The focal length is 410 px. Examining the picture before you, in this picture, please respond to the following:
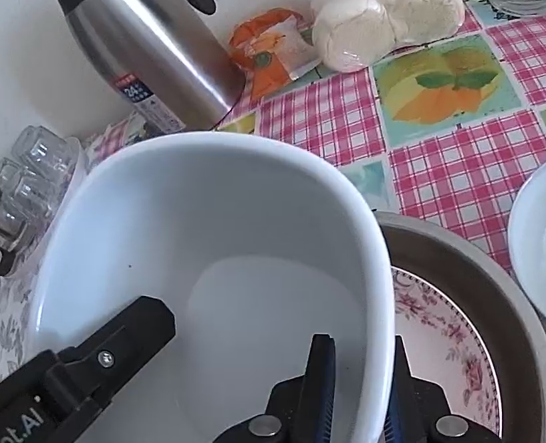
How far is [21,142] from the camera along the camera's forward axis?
24.61 inches

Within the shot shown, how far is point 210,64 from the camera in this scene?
437 mm

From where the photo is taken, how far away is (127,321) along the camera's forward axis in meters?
0.13

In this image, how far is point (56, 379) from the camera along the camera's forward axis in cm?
8.0

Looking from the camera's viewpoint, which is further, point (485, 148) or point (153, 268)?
point (485, 148)

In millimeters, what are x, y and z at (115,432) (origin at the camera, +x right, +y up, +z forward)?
(-56, -68, 118)

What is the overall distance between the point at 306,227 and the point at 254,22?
0.41 metres

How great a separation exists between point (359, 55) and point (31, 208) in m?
0.52

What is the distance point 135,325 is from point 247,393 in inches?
1.84

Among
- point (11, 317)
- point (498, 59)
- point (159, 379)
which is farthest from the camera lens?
point (11, 317)

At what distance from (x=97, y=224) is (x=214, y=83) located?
0.35m

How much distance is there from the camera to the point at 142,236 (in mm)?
138

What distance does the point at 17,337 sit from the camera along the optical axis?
1.692ft

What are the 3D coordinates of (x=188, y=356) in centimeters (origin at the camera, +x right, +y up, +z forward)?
(-3.4, -5.1, 14.9)

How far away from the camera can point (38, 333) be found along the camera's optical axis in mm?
114

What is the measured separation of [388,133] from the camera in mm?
324

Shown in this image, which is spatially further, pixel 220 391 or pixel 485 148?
pixel 485 148

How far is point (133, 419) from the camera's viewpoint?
0.411ft

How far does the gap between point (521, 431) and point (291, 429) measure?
4.83 inches

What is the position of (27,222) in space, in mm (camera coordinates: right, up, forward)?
(-408, 2, 592)

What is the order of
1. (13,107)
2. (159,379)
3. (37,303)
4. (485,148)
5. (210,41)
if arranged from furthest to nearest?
(13,107) → (210,41) → (485,148) → (159,379) → (37,303)

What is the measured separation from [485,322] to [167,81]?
38.0 cm

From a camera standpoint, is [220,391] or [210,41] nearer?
[220,391]
